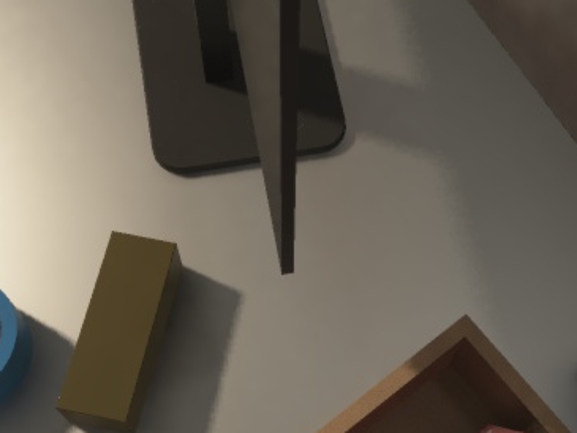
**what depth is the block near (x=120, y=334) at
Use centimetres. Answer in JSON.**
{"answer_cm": 70.6}

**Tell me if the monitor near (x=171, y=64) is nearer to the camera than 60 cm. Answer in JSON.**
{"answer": false}

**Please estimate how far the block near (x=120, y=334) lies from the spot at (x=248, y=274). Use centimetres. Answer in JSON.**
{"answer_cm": 12.2}

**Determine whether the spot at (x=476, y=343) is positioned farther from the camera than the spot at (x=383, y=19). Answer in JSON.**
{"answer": false}

